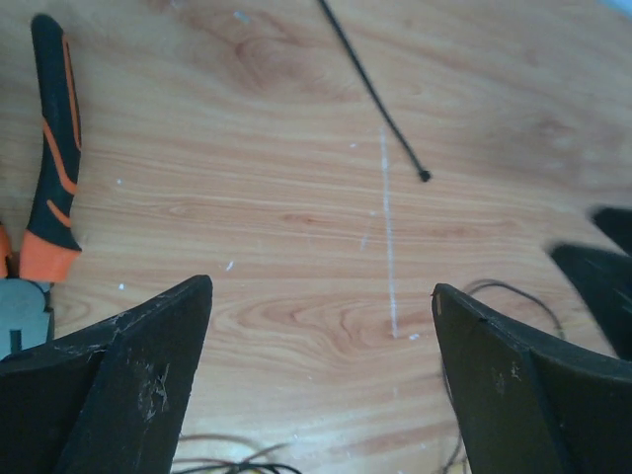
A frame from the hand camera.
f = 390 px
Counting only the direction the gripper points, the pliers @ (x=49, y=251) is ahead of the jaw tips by 3.4 cm.
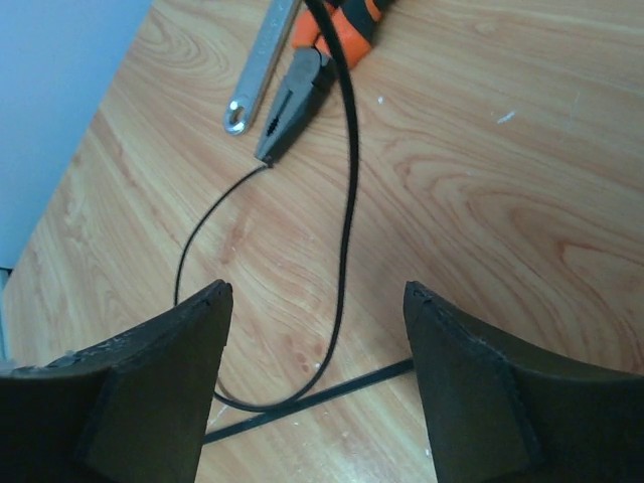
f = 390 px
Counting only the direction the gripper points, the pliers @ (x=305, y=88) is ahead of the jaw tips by 11.8 cm.
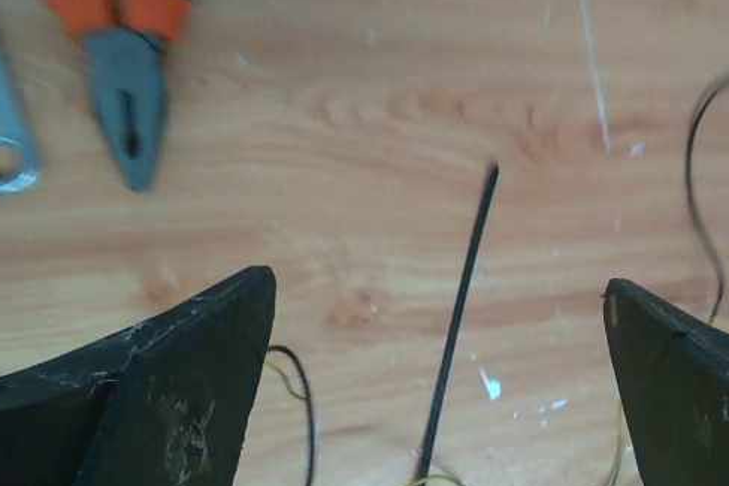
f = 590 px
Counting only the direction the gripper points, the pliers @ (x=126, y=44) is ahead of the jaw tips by 12.6 cm.
